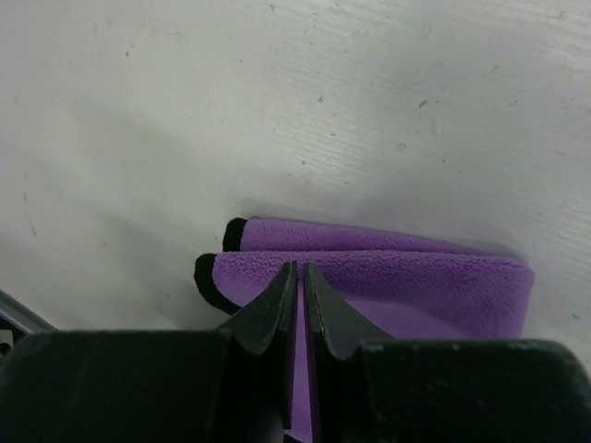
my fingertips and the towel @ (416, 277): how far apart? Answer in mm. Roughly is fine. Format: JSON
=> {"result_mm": 51}
